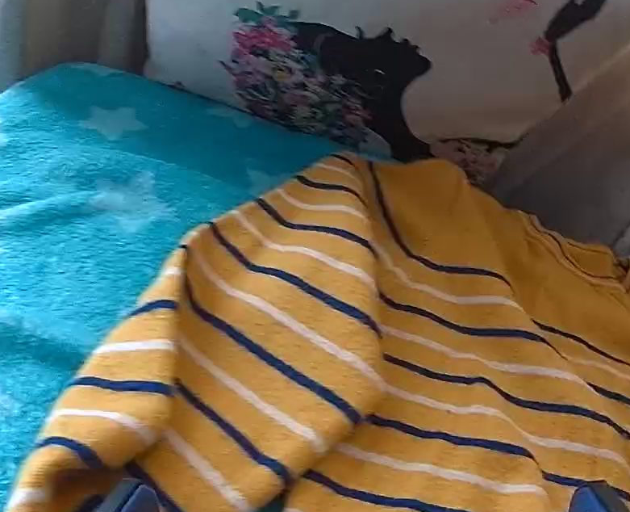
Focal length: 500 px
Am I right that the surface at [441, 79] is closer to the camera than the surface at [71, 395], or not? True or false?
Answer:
False
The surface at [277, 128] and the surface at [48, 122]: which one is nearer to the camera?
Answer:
The surface at [48, 122]
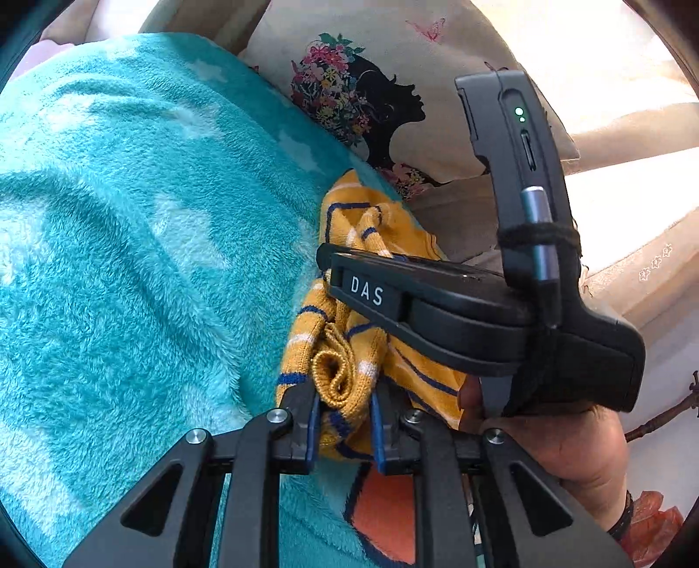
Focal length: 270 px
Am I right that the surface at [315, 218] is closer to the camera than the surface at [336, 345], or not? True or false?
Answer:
False
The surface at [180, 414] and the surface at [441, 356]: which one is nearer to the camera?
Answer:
The surface at [441, 356]
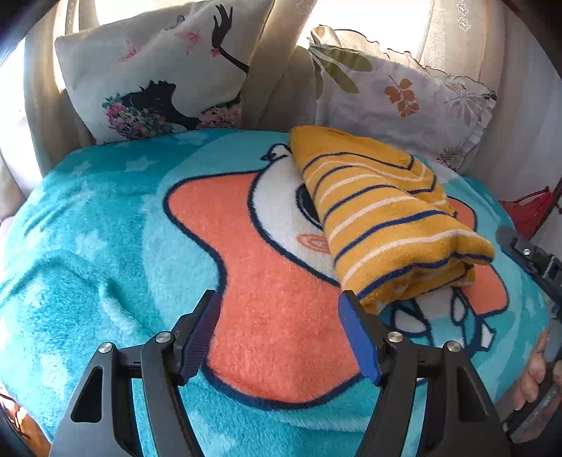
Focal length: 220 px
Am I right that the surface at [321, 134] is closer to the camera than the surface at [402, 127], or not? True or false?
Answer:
True
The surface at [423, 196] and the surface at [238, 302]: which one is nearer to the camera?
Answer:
The surface at [238, 302]
